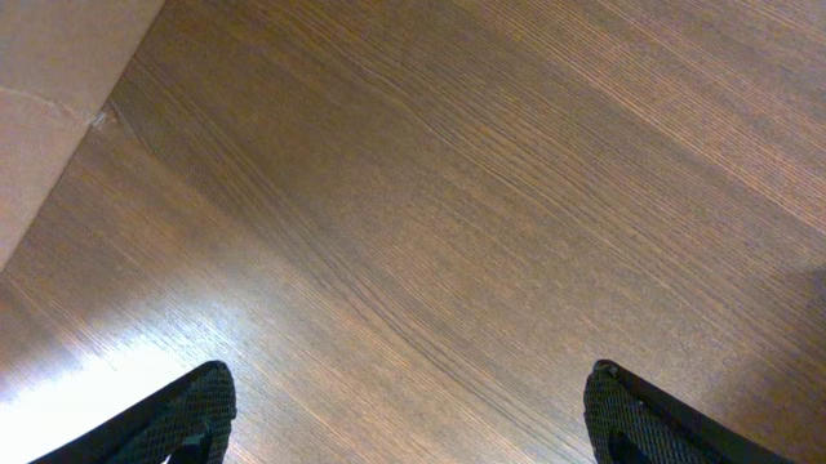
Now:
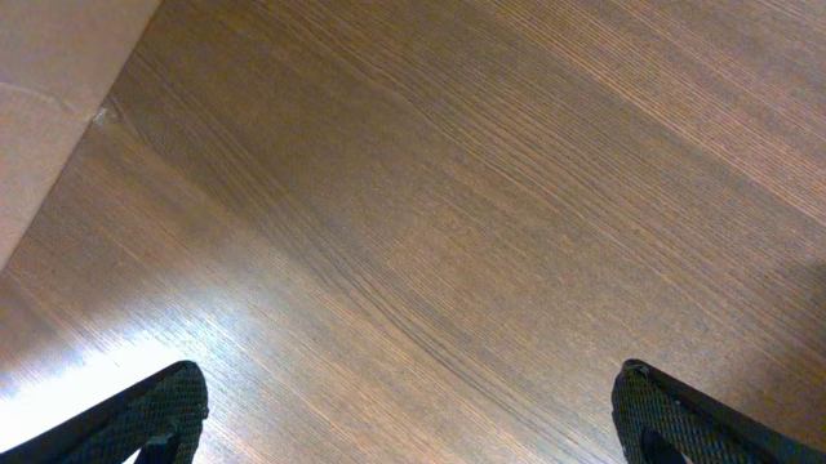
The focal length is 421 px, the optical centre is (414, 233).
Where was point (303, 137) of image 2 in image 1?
[303, 142]
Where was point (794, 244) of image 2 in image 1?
[790, 250]
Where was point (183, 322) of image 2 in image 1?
[181, 327]
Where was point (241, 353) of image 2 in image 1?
[240, 358]
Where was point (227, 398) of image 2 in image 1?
hidden
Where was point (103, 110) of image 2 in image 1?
[103, 114]
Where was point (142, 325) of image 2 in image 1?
[140, 329]
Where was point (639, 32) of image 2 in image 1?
[636, 40]
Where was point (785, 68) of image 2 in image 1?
[780, 76]
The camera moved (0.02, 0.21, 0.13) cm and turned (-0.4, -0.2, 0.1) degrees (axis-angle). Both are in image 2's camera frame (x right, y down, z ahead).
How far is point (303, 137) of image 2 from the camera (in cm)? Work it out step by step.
Same point in image 1: (303, 142)
Lens distortion: small
Corrected for the turn = (303, 142) rotated by (0.4, 0.2, -0.1) degrees = (304, 139)
Disparity in y = 139 - 137 = 2 px, too small to triangulate
Depth by eye ≈ 38.7 cm
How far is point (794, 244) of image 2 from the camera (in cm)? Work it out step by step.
Same point in image 1: (790, 250)
Lens distortion: small
Corrected for the turn = (790, 250) rotated by (0.4, 0.2, -0.1) degrees = (793, 246)
Disparity in y = 246 - 244 = 2 px, too small to triangulate
Depth by eye ≈ 31.9 cm
